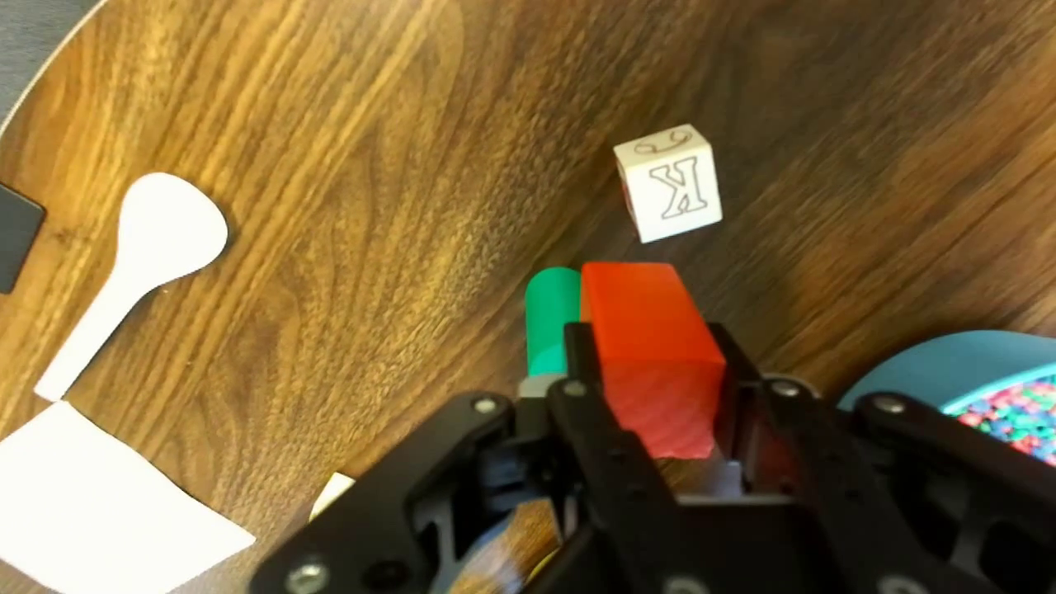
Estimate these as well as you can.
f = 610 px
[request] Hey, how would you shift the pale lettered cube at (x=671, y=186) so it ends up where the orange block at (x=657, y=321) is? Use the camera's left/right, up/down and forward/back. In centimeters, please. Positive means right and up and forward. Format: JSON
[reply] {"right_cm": -1.7, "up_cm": -4.5, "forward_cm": -5.8}
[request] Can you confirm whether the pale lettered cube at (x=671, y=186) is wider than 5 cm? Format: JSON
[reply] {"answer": false}
